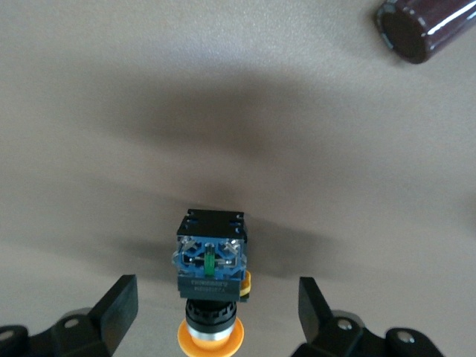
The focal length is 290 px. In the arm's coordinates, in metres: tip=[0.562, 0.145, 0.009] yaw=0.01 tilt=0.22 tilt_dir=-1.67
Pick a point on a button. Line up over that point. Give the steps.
Button: at (212, 275)
Going straight down, the gripper lands at: (220, 284)
Offset right in the picture ≈ -0.003 m
Offset up in the picture ≈ 0.017 m
Picture right, in the arm's axes = (cos(yaw), sin(yaw)) = (cos(0.01), sin(0.01)) = (1.000, 0.010)
Picture up, in the arm's axes = (-sin(yaw), cos(yaw)) = (-0.010, 1.000)
Move = offset right × picture right + offset up × picture up = -0.003 × (1.000, 0.010) + 0.017 × (-0.010, 1.000) = (-0.003, 0.017) m
Goal = tip + move = (0.562, 0.145) + (-0.003, 0.017) = (0.559, 0.162) m
Length of the move = √((-0.003)² + 0.017²) = 0.017 m
Lined up before the move (within 0.02 m)? 0.017 < 0.02, so yes
